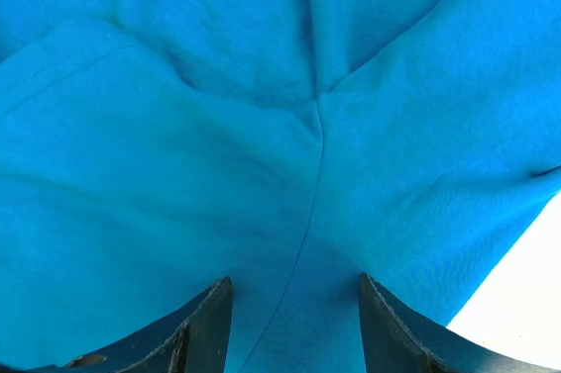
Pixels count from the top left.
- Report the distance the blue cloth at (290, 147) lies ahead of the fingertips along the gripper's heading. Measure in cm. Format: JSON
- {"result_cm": 3.6}
